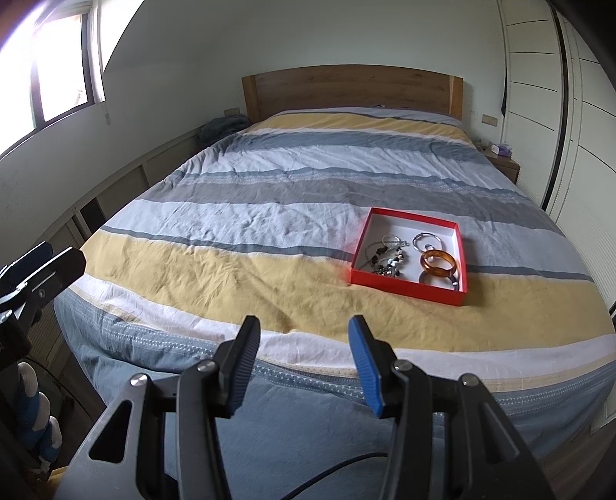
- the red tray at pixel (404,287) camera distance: 358 mm
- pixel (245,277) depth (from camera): 426 mm
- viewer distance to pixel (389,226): 513 mm
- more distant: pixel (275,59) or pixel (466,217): pixel (275,59)
